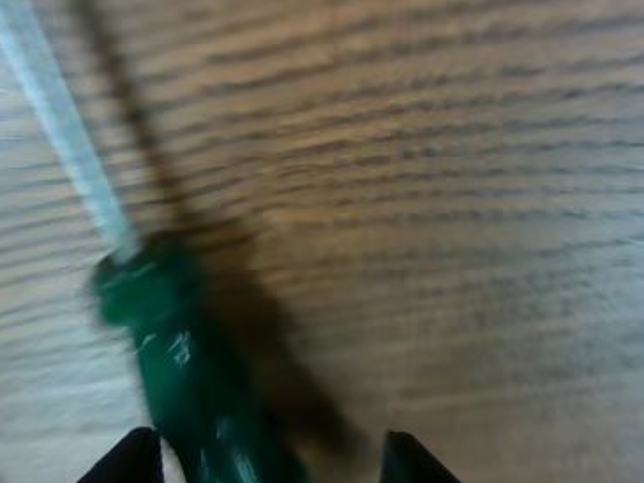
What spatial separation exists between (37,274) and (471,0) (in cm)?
7.1

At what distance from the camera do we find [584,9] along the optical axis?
0.068 meters

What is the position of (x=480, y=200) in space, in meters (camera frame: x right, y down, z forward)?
(0.021, -0.006, 0.079)

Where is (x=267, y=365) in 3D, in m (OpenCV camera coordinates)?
(-0.009, 0.020, 0.092)

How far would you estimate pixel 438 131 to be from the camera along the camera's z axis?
75 millimetres

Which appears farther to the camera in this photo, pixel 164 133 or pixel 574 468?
pixel 574 468

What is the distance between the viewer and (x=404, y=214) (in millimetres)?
80

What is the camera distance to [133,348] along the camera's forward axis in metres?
0.087

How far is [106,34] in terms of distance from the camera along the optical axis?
0.225 feet

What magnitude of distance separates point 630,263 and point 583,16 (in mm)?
35

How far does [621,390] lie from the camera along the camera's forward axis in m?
0.094

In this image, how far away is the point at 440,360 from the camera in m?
0.091

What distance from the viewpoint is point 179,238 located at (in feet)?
0.267

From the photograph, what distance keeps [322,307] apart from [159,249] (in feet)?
0.084

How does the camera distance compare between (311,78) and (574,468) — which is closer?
(311,78)

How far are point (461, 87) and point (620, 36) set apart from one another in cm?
1.9

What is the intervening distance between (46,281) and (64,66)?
3.3 cm

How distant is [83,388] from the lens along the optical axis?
0.094 m

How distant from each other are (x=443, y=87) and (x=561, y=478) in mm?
73

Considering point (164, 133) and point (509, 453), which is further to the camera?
point (509, 453)

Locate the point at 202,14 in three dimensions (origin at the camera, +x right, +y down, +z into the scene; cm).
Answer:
(-1.5, -2.7, 6.8)
